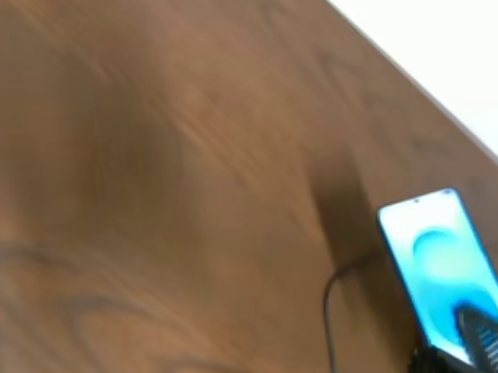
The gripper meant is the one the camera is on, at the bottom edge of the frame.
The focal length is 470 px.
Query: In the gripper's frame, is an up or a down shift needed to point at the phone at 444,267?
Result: down
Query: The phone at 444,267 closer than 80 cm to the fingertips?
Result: yes
